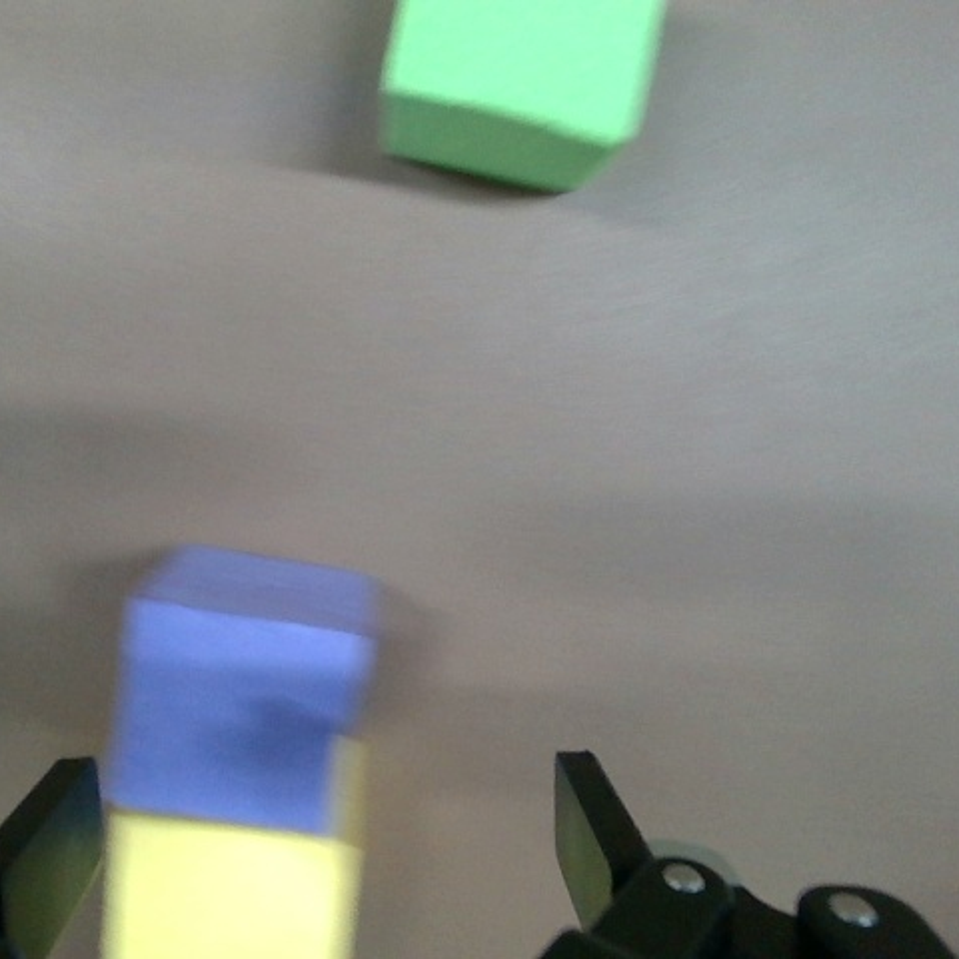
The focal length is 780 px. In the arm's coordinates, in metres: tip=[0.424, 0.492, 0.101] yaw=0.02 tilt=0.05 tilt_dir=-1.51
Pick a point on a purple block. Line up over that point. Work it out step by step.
Purple block: at (246, 668)
Spot straight below the gripper: (337, 708)
Error right in the image ≈ -0.022 m
Error up in the image ≈ 0.010 m
Image right, in the arm's axes = (cos(yaw), sin(yaw)) = (cos(0.02), sin(0.02)) = (1.000, 0.020)
Image up, in the arm's axes = (-sin(yaw), cos(yaw)) = (-0.020, 1.000)
Move = error right * image right + error up * image up = -0.022 * (1.000, 0.020) + 0.010 * (-0.020, 1.000) = (-0.022, 0.010) m
Goal = tip + move = (0.424, 0.492) + (-0.022, 0.010) = (0.402, 0.502) m
Distance to move = sqrt((-0.022)^2 + 0.010^2) = 0.024 m
Already lined up (within 0.02 m)? 0.024 >= 0.02, so no
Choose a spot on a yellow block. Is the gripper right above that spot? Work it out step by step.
Yellow block: at (198, 890)
Spot straight below the gripper: (337, 708)
Error right in the image ≈ -0.037 m
Error up in the image ≈ -0.049 m
Image right, in the arm's axes = (cos(yaw), sin(yaw)) = (cos(0.02), sin(0.02)) = (1.000, 0.020)
Image up, in the arm's axes = (-sin(yaw), cos(yaw)) = (-0.020, 1.000)
Move = error right * image right + error up * image up = -0.037 * (1.000, 0.020) + (-0.049) * (-0.020, 1.000) = (-0.036, -0.050) m
Goal = tip + move = (0.424, 0.492) + (-0.036, -0.050) = (0.388, 0.442) m
Distance to move = sqrt((-0.036)^2 + (-0.050)^2) = 0.062 m
Lined up (within 0.02 m)? 0.062 >= 0.02, so no
